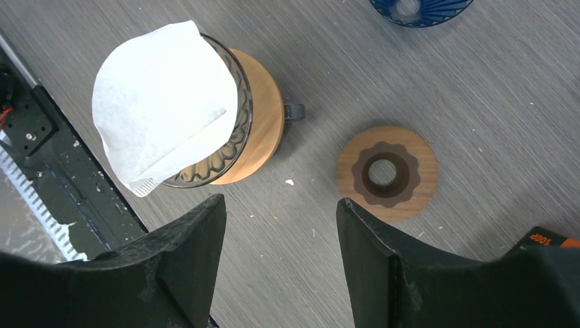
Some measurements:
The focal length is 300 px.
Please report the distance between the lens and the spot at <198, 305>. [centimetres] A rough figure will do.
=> 10 centimetres.
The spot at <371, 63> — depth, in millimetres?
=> 321 millimetres.
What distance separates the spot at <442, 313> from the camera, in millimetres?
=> 56 millimetres.
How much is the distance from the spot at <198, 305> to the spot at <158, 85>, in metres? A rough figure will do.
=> 0.14 metres.
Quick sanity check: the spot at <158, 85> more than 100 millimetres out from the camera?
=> Yes.
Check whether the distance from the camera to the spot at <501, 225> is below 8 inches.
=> No.
